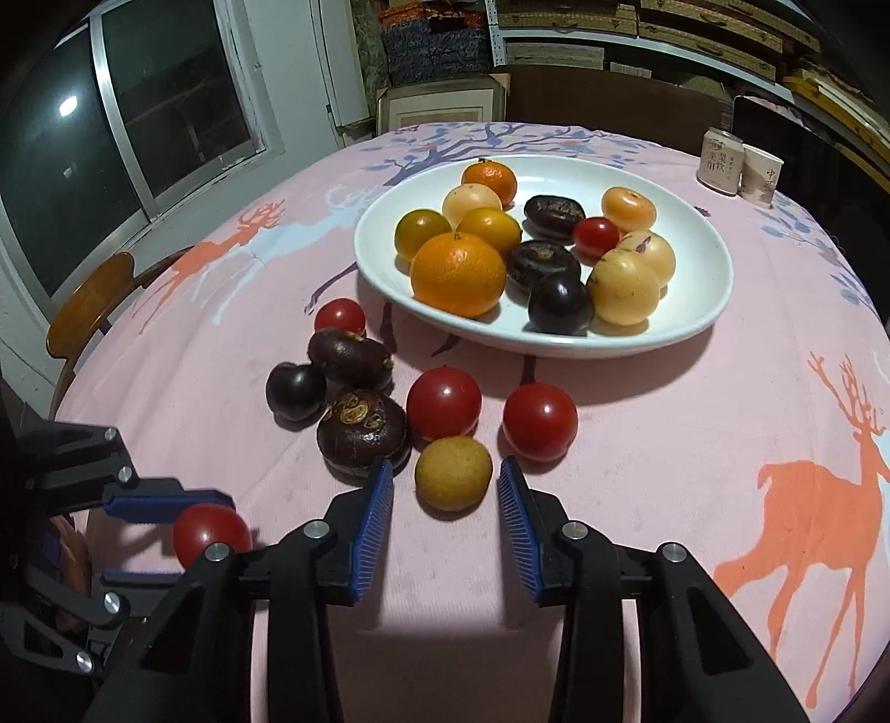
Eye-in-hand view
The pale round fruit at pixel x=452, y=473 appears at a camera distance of 11 cm.
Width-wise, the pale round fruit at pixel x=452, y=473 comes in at 3 cm.
